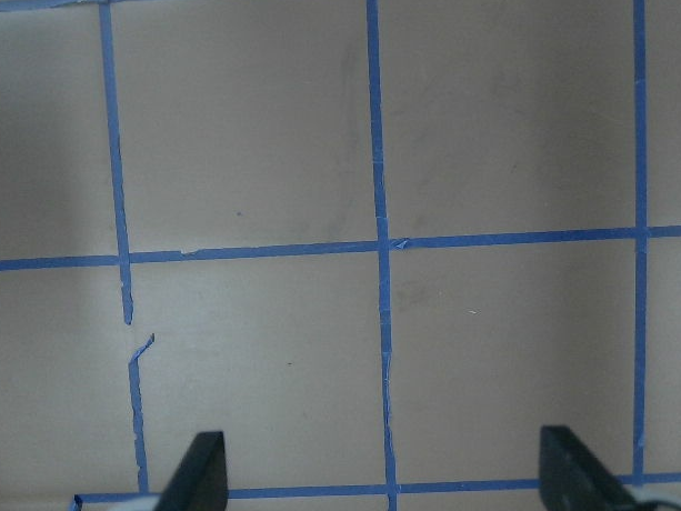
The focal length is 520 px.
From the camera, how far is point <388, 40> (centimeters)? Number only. 46.0
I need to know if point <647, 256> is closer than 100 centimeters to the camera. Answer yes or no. Yes
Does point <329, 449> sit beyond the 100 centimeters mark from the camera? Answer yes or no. No
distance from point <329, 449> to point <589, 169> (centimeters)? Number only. 35.7
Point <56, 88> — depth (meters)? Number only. 0.473
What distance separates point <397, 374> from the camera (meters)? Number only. 0.491
